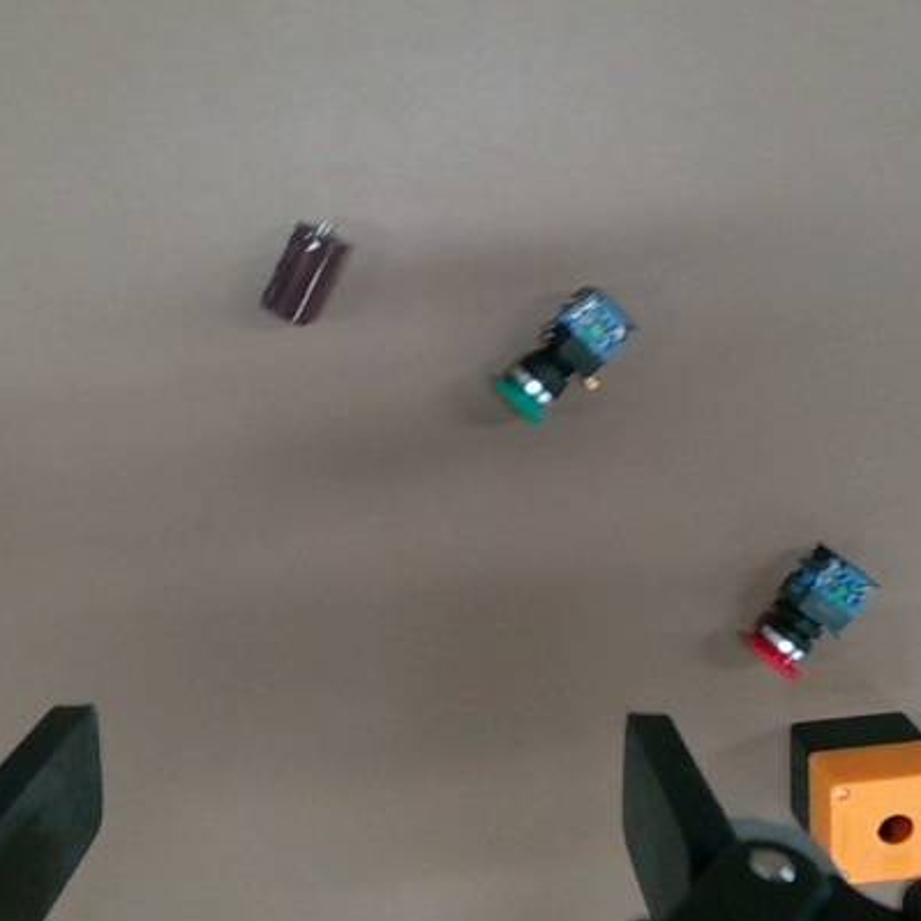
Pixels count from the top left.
Input: If the small dark block located at (301,271) and the red button located at (806,615) were swept rightward together in the camera's view, which of the red button located at (806,615) or the small dark block located at (301,271) would be at the back, liable to be bumped from behind? Return JSON.
Output: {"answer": "the small dark block"}
Input: Would shoving the small dark block located at (301,271) leftward bring it closer to the middle of the picture? Return JSON.
Output: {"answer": "no"}
Input: Suppose the camera were aimed squarely at the red button located at (806,615). Which way, right or left, should it pan to center the green button located at (562,354)? Return JSON.
Output: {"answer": "left"}
